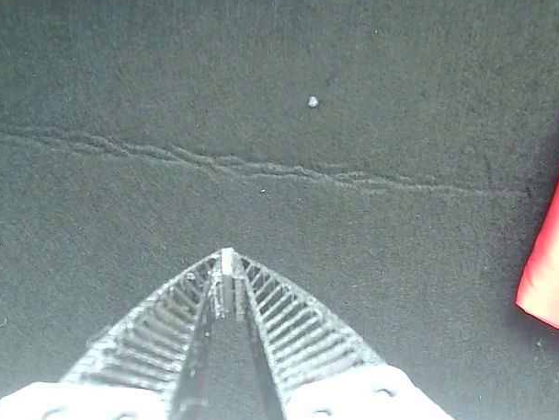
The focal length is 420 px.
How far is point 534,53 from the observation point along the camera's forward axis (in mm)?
273

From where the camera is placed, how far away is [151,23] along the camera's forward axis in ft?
1.120

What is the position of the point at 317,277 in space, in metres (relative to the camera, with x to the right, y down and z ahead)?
(0.029, 0.052, 0.321)

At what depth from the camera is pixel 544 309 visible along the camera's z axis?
274 mm

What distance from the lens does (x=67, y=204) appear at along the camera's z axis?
0.371 meters

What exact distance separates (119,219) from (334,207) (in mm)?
186

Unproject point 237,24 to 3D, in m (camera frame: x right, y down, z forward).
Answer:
(-0.032, -0.144, 0.324)

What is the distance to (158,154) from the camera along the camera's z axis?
34.7 centimetres

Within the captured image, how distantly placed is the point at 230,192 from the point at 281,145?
56 millimetres

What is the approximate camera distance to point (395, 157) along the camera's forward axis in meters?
0.301

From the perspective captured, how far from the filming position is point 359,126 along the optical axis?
30.6 cm

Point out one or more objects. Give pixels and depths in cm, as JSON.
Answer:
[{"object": "red shirt", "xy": [551, 258], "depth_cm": 27.1}]

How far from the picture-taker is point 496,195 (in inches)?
11.30

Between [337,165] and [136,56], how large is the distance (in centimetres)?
19.1

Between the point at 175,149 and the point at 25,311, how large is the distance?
215 mm
